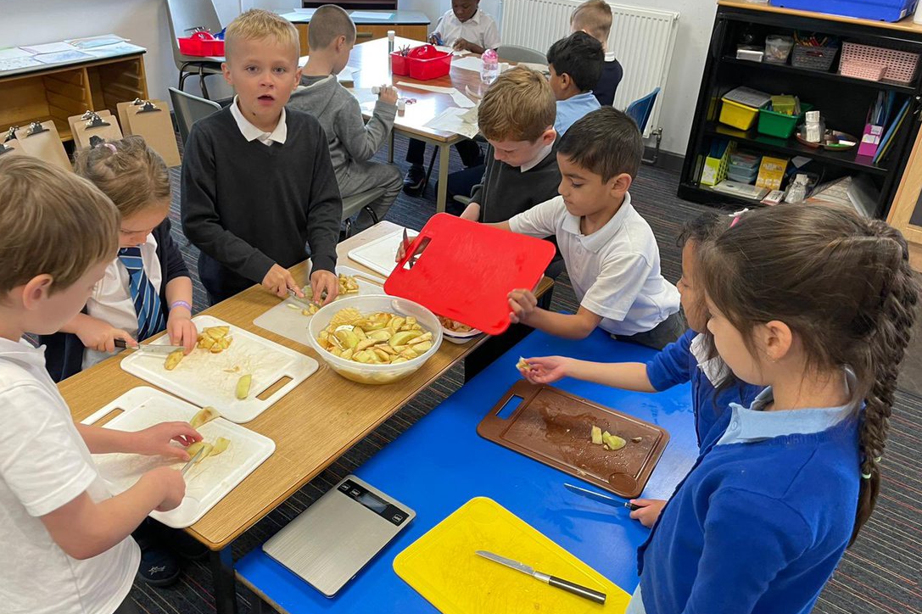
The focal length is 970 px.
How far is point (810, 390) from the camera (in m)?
1.063
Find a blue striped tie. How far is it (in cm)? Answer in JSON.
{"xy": [142, 294], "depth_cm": 164.2}
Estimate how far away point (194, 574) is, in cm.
185.7
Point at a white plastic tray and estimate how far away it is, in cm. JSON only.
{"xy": [220, 382], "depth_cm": 147.7}
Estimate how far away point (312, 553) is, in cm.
131.4
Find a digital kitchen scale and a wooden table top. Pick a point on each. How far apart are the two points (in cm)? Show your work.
Digital kitchen scale: at (338, 534), depth ≈ 134.2 cm
Wooden table top: at (292, 416), depth ≈ 142.4 cm
Offset across the image ≈ 17.3 cm
Depth offset = 142.4 − 134.2 = 8.2 cm
Total distance = √(offset across the image² + depth offset²) = √(17.3² + 8.2²) = 19.1 cm
